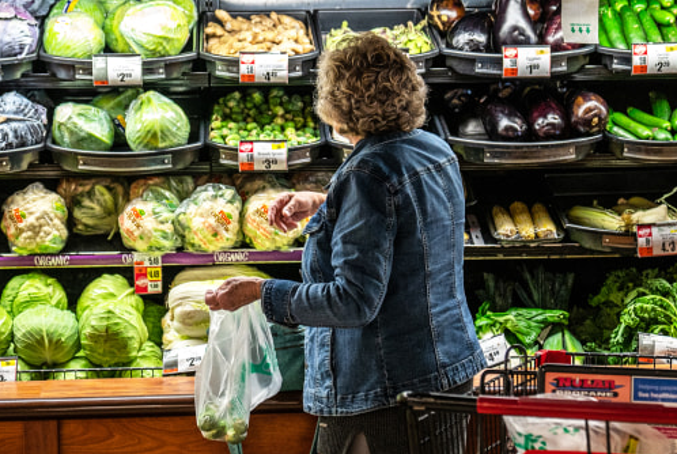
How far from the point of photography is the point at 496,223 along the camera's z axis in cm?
383

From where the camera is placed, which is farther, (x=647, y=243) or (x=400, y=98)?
(x=647, y=243)

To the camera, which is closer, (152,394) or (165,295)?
(152,394)

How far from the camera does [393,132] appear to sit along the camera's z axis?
2550 mm

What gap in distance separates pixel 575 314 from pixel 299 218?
126cm

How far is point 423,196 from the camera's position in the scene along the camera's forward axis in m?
2.49

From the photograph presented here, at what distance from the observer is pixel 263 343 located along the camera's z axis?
10.3 ft

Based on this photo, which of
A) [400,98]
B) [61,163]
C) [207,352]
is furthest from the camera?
[61,163]

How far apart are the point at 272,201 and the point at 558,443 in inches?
84.4

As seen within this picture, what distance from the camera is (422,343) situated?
2504 millimetres

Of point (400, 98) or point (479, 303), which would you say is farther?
point (479, 303)

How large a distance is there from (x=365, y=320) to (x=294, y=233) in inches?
50.3

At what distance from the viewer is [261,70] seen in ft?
11.5

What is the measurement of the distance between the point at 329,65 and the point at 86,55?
138 centimetres

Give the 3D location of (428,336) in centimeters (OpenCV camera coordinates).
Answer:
(23, 28, 251)

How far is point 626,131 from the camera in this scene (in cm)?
380

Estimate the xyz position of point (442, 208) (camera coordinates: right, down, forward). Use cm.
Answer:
(27, -5, 253)

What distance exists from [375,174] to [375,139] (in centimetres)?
14

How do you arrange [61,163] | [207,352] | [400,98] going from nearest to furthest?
[400,98]
[207,352]
[61,163]

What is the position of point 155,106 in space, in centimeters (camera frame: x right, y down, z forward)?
(-69, -45, 366)

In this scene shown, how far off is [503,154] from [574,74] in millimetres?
410

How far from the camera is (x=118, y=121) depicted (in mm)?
3781

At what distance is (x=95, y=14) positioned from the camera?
12.4ft
